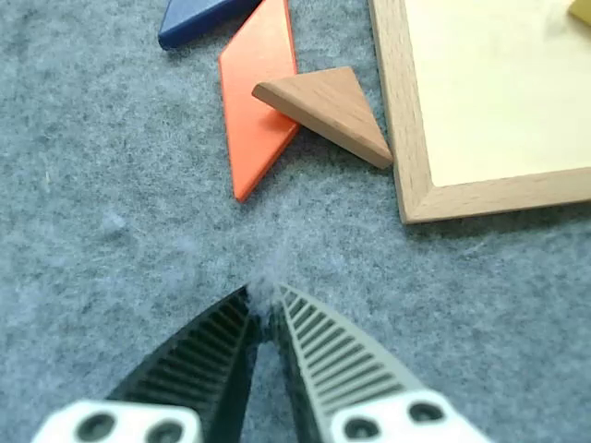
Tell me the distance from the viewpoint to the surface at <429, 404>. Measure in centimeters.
Around 7.5 centimeters.
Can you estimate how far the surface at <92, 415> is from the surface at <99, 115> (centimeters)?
Around 10.6 centimeters.
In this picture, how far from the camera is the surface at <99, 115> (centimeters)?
Around 14.4 centimeters.
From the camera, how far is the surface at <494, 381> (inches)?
Around 4.9 inches.
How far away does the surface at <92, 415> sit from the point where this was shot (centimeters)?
Around 7.1 centimeters.
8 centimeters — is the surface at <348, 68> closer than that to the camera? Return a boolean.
False
